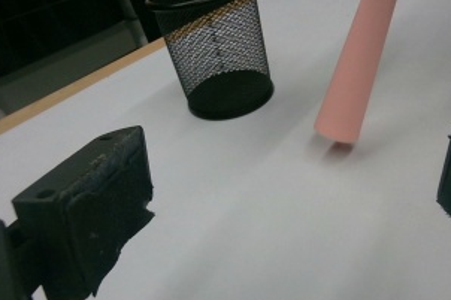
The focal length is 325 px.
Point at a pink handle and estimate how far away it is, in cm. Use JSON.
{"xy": [359, 66], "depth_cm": 20.3}
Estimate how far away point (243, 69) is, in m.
0.27
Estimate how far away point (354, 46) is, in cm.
20.4
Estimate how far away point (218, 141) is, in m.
0.26
